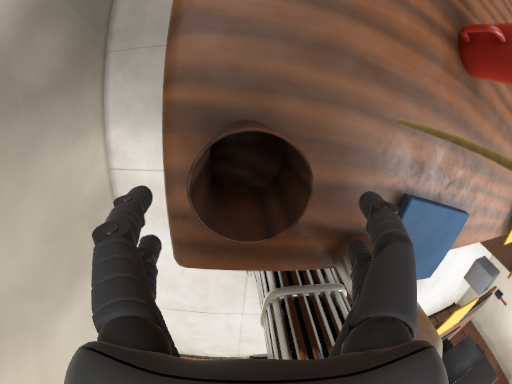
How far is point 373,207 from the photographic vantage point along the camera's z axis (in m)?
0.10

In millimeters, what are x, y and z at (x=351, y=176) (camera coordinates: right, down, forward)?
(120, -19, 251)

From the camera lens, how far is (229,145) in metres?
0.21

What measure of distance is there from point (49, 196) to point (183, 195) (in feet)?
2.29

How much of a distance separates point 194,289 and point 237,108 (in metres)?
1.47

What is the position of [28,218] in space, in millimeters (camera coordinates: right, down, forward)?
(-719, 84, 400)

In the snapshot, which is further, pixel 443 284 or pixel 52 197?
pixel 443 284

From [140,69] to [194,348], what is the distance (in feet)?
8.30

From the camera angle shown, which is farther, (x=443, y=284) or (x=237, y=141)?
(x=443, y=284)

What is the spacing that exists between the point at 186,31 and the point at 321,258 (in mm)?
344

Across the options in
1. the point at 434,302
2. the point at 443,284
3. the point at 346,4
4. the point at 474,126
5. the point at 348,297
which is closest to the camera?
the point at 346,4

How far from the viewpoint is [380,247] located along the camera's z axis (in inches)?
2.91

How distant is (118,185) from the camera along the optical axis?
1.00 m

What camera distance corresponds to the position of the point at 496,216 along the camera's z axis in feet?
1.18

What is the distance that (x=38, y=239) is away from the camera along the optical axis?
17.39 inches

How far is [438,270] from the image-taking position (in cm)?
173.4

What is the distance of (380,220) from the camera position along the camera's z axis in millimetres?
90

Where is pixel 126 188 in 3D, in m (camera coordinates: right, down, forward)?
(-0.695, -0.019, 1.010)

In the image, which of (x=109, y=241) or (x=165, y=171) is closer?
(x=109, y=241)

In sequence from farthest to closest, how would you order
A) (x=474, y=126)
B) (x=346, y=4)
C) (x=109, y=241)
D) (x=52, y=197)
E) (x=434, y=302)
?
(x=434, y=302), (x=52, y=197), (x=474, y=126), (x=346, y=4), (x=109, y=241)

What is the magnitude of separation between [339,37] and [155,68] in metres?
0.89

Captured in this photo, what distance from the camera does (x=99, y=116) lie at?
78.7 centimetres

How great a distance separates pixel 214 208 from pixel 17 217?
0.70 metres
